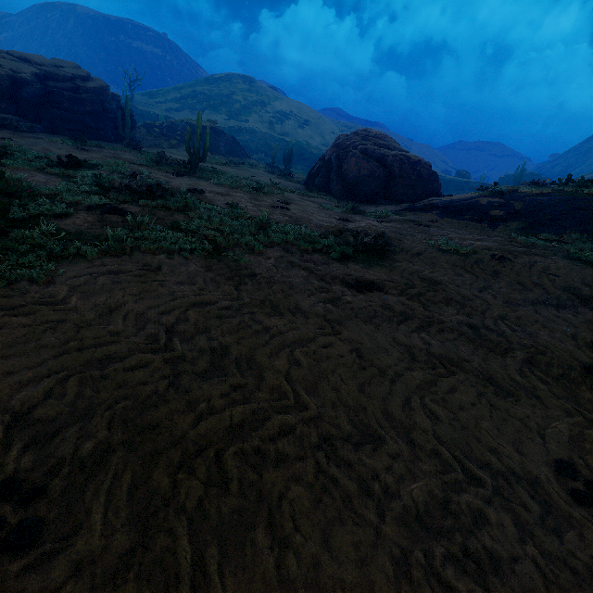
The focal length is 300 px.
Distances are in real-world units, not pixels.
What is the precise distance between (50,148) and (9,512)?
56.0ft

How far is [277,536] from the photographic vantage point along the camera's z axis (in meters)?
1.66

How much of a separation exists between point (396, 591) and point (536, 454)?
74.5 inches

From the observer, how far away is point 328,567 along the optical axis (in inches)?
61.7

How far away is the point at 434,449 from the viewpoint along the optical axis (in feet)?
7.88

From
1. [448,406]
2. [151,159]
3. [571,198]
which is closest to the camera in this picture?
[448,406]

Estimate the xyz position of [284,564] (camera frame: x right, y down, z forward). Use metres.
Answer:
(-0.06, 1.39, 1.54)

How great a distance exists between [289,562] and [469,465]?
5.25 feet

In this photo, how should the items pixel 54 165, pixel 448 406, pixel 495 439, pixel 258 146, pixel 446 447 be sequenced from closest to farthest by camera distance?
pixel 446 447 < pixel 495 439 < pixel 448 406 < pixel 54 165 < pixel 258 146

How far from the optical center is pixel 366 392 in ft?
9.52

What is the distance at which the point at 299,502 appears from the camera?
1840 millimetres

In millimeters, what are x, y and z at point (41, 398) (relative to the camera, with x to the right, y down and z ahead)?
(-1845, 740, 2143)

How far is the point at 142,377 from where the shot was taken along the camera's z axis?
2.49m

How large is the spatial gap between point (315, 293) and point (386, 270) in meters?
2.46

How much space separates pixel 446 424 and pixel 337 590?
5.61 feet

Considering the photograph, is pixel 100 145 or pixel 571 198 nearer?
pixel 571 198

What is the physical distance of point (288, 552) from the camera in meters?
1.59

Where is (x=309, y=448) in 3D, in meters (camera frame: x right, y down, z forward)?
(0.10, 1.13, 2.20)

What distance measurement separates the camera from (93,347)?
2725mm

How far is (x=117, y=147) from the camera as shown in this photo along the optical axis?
19.9m

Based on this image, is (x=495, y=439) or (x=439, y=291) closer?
(x=495, y=439)

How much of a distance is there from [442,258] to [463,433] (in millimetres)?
5944

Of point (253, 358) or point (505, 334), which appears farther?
point (505, 334)
